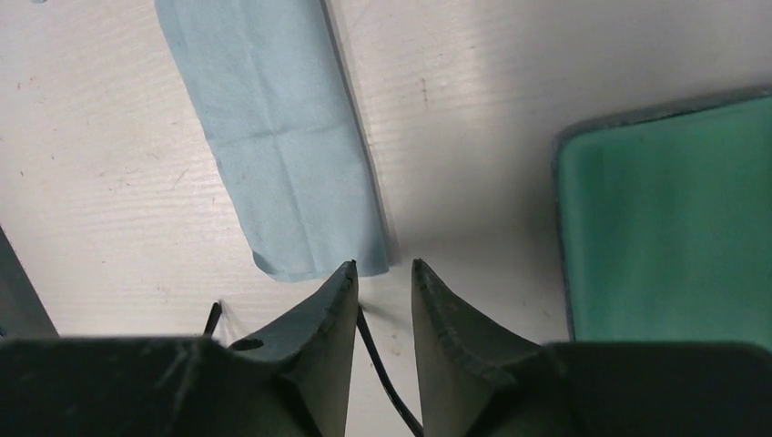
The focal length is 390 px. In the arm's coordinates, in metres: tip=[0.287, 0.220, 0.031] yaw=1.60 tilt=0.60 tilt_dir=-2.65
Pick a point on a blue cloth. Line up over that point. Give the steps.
Blue cloth: pixel (253, 50)
Going straight down, the gripper lands at: (392, 248)
Error right in the picture ≈ -0.056 m
Error up in the picture ≈ 0.078 m
Picture right, in the arm's axes = (cos(yaw), sin(yaw)) = (cos(1.60), sin(1.60)) = (-0.029, 1.000)
Picture up, in the arm's axes = (-sin(yaw), cos(yaw)) = (-1.000, -0.029)
Move = error right * picture right + error up * picture up = -0.056 * (-0.029, 1.000) + 0.078 * (-1.000, -0.029) = (-0.076, -0.058) m
Goal = tip + move = (0.287, 0.220) + (-0.076, -0.058) = (0.211, 0.162) m
Distance to move = sqrt((-0.076)^2 + (-0.058)^2) = 0.096 m
Lined up before the move (within 0.02 m)? 0.096 >= 0.02, so no
